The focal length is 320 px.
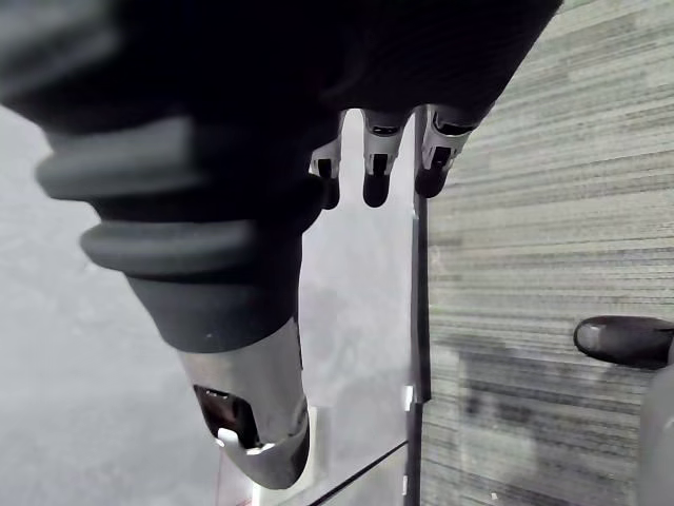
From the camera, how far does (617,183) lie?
1.572 feet

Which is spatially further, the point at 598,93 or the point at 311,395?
the point at 598,93

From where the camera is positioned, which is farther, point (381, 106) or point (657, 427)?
point (657, 427)

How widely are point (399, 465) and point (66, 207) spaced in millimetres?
566

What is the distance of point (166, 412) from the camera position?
0.223 metres

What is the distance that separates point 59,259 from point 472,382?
1.912ft

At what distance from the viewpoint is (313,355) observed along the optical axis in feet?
1.159

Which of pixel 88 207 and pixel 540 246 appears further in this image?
pixel 540 246

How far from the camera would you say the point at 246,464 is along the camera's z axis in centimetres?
8.1

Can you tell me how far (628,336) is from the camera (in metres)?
0.438

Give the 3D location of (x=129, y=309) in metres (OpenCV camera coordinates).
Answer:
(-0.128, 0.029, 0.205)

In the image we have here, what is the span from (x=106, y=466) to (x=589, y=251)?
628mm

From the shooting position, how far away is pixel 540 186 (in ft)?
1.770

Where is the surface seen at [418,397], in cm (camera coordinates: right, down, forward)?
(16.5, 24.3, 57.7)

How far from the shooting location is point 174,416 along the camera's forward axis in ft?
0.744

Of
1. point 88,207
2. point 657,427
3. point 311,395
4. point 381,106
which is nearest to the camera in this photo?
point 381,106

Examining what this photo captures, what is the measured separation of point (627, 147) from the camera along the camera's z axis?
0.480 m

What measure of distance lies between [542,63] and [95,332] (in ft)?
2.525

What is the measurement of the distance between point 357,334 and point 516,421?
1.008 ft

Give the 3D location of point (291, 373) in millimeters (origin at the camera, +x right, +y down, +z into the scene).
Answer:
(-8, 25, 73)

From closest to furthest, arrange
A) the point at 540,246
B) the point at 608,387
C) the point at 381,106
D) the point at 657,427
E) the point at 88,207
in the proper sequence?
the point at 381,106
the point at 657,427
the point at 88,207
the point at 608,387
the point at 540,246

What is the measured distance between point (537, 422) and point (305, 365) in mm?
395

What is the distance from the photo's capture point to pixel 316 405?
1.161ft
